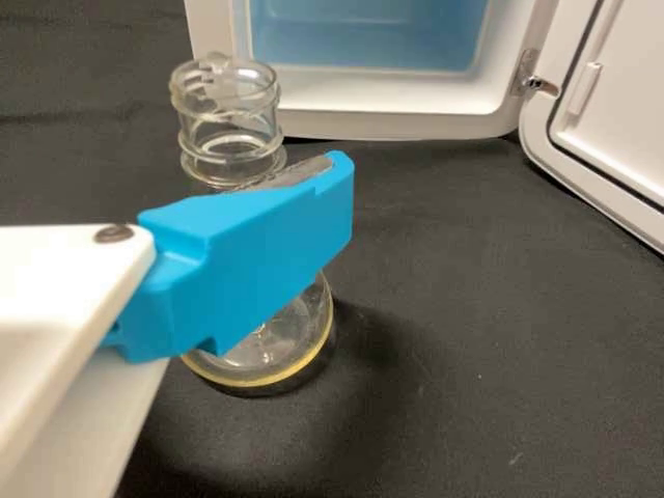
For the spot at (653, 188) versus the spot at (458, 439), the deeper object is the spot at (653, 188).
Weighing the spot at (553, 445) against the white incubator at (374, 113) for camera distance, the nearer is the spot at (553, 445).
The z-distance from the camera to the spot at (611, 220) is 310 millimetres.
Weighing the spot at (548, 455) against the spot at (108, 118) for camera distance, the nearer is the spot at (548, 455).
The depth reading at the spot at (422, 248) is 287 millimetres.
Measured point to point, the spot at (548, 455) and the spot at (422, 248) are 132 millimetres apart.
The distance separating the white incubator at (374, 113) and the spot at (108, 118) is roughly 227 millimetres.
